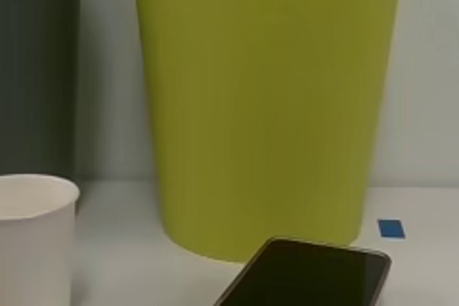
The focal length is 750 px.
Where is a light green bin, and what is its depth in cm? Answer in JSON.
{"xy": [264, 83], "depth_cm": 48.4}
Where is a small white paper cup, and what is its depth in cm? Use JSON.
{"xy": [16, 249], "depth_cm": 39.9}
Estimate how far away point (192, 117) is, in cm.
50.7
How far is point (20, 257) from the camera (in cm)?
40.2
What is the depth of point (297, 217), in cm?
53.3
